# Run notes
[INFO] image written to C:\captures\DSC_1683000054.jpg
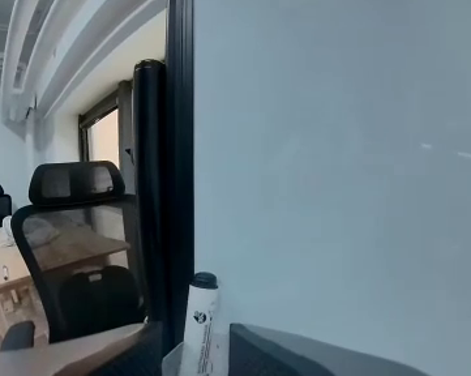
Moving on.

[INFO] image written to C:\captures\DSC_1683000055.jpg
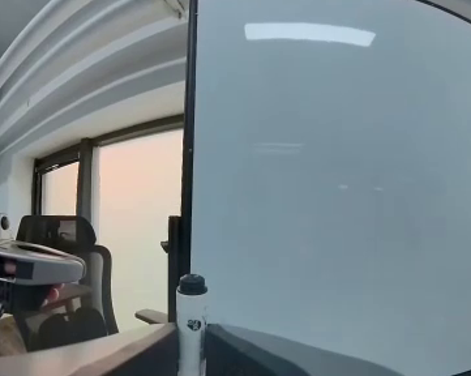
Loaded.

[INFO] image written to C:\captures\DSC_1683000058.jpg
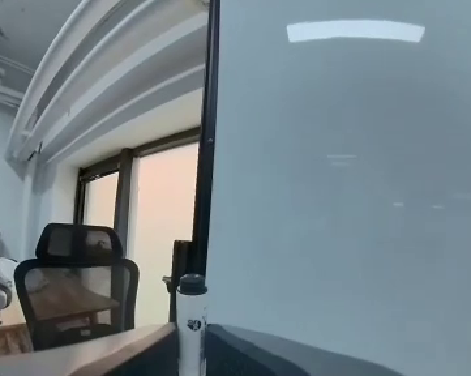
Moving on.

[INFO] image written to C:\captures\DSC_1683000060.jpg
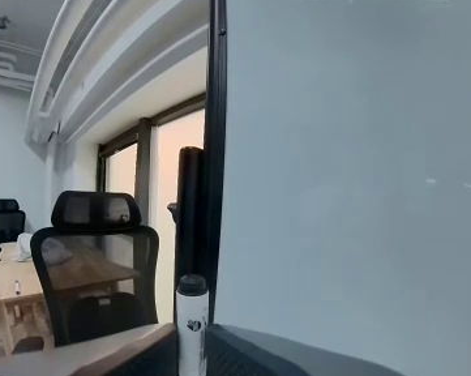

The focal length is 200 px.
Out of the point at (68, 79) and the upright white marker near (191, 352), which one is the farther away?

The point at (68, 79).

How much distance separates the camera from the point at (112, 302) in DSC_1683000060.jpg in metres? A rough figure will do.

0.60m.

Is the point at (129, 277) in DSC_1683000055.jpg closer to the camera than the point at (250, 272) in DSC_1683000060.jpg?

No.

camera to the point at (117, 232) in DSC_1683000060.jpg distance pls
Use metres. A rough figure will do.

0.71m.

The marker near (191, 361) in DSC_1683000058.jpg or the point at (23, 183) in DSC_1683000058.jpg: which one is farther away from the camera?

The point at (23, 183) in DSC_1683000058.jpg.

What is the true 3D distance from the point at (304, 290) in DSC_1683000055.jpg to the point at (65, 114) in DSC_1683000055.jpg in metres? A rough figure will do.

1.66m.

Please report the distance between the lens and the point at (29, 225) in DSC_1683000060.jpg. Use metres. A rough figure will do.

1.69m.

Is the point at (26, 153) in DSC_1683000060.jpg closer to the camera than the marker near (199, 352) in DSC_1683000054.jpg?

No.

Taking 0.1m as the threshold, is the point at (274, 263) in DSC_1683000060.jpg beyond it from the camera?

Yes.

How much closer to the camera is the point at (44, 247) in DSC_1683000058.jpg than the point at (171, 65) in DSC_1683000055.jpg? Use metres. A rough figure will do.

0.41m.

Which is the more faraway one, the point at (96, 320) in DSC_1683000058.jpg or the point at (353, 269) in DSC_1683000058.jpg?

The point at (96, 320) in DSC_1683000058.jpg.

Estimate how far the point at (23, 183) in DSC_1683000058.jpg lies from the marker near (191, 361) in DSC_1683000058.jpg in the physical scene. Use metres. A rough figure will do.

3.20m.

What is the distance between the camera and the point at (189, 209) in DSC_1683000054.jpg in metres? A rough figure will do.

0.11m.

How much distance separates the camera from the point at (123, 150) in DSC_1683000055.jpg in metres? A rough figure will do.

1.31m.

